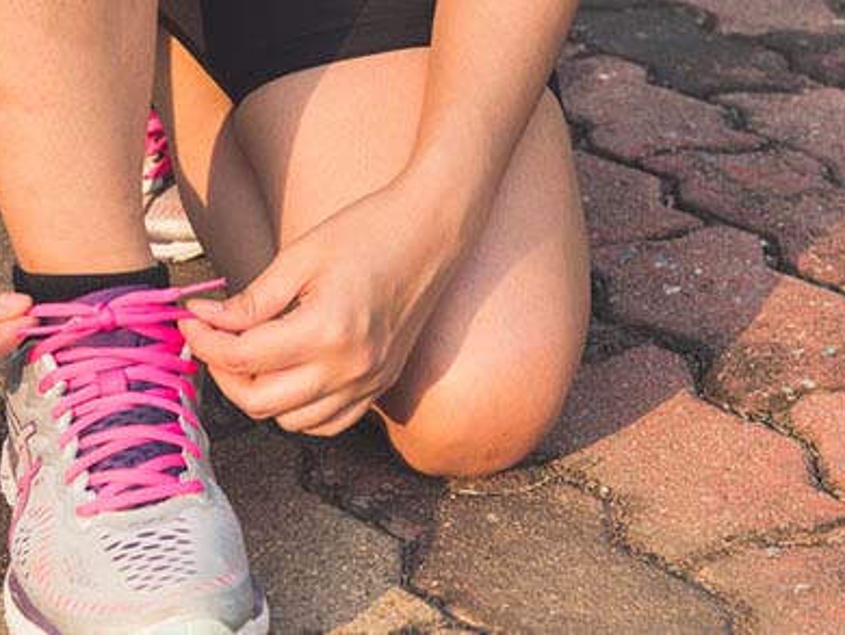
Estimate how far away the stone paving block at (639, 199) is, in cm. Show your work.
Edges: (586, 222), (701, 222)
True span ≈ 13.4 cm
Apparent span = 701 − 586 = 115 px
Focal length ≈ 1990 px
Depth = focal length × true span ÷ apparent span = 1990 × 13.4 ÷ 115 = 231.9 cm
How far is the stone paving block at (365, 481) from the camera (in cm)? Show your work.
Edges: (300, 441), (439, 518)
True span ≈ 14.2 cm
Apparent span = √((439 − 300)² + (518 − 441)²) = 159 px
Depth = focal length × true span ÷ apparent span = 1990 × 14.2 ÷ 159 = 177.7 cm
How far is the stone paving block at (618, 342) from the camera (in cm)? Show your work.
Edges: (586, 341), (647, 341)
True span ≈ 6.2 cm
Apparent span = 647 − 586 = 61 px
Depth = focal length × true span ÷ apparent span = 1990 × 6.2 ÷ 61 = 202.3 cm
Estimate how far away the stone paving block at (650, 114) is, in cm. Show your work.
Edges: (569, 61), (745, 150)
True span ≈ 25.6 cm
Apparent span = √((745 − 569)² + (150 − 61)²) = 197 px
Depth = focal length × true span ÷ apparent span = 1990 × 25.6 ÷ 197 = 258.6 cm
